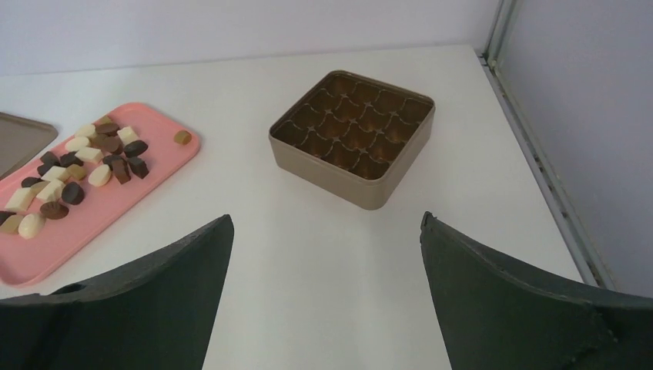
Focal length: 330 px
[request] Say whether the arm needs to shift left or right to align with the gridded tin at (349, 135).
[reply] Right, no doubt.
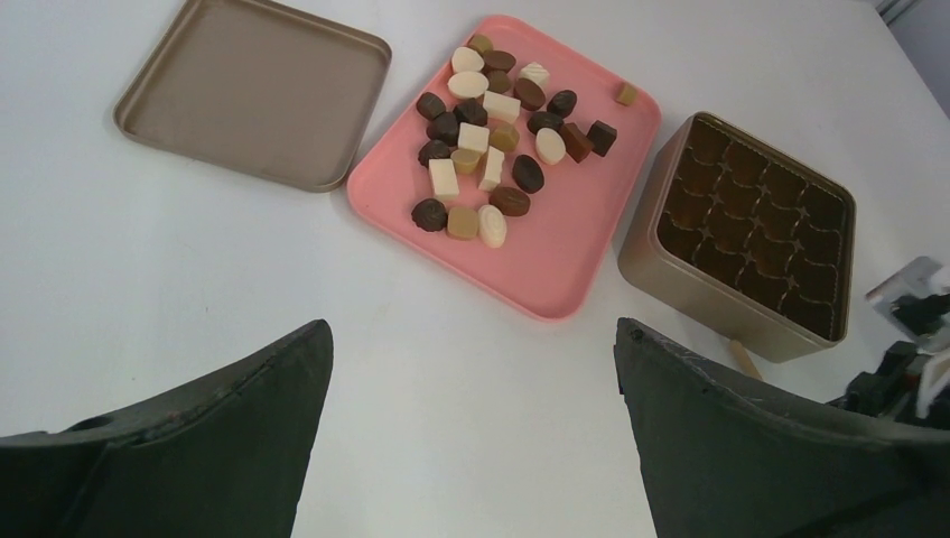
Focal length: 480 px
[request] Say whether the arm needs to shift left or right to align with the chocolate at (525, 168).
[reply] Right, no doubt.
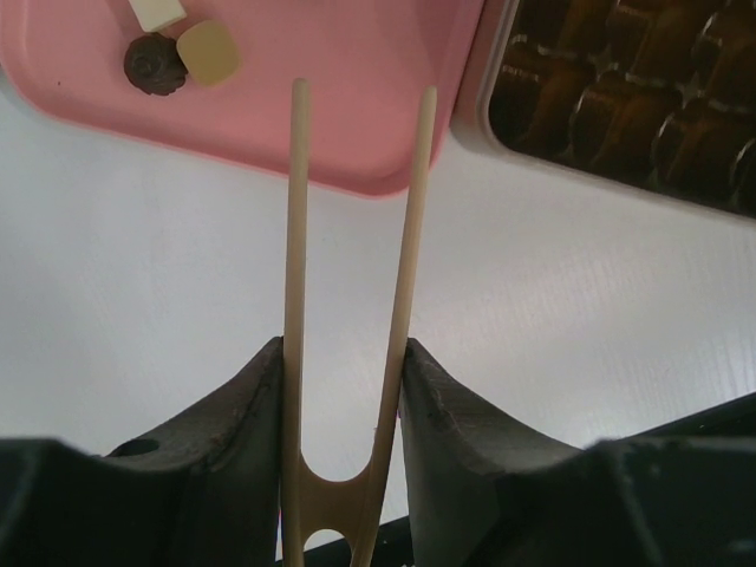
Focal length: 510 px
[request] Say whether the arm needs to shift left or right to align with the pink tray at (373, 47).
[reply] Right, no doubt.
